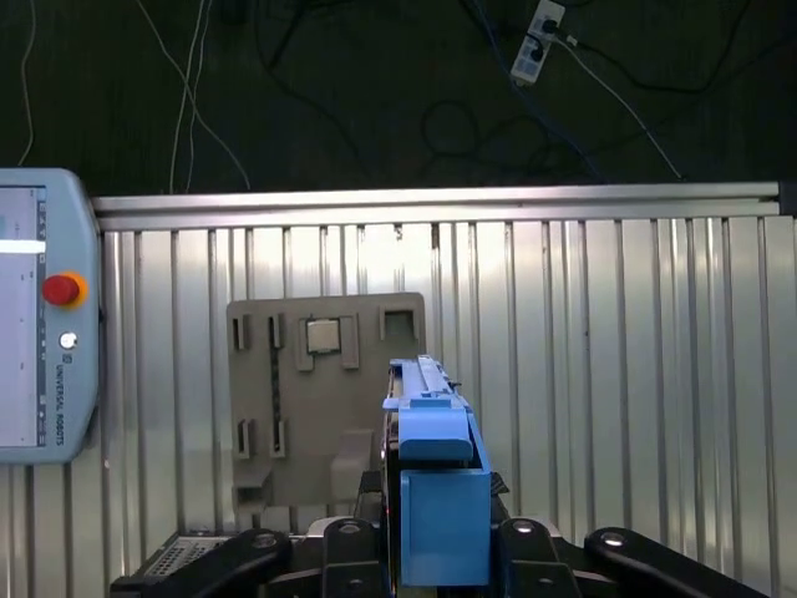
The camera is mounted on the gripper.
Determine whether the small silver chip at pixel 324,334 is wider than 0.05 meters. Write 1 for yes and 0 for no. 0
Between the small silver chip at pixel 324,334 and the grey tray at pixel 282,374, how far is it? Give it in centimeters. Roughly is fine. 6 centimeters
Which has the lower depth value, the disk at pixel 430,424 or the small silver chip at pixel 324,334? The disk
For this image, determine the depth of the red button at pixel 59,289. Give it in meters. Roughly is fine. 0.47 meters
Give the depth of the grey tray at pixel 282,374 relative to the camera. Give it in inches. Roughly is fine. 20 inches
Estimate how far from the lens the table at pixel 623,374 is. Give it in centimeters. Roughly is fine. 54 centimeters
